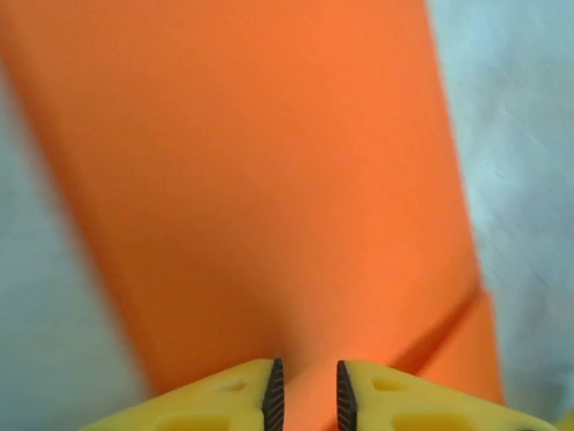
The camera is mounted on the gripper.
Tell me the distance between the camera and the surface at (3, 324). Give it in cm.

6.7

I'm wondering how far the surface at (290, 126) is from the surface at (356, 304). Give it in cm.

4.4

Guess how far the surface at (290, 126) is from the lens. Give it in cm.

9.5

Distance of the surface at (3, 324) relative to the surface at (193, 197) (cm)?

3.4

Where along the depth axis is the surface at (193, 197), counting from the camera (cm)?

8.3

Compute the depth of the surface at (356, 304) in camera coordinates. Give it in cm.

11.0

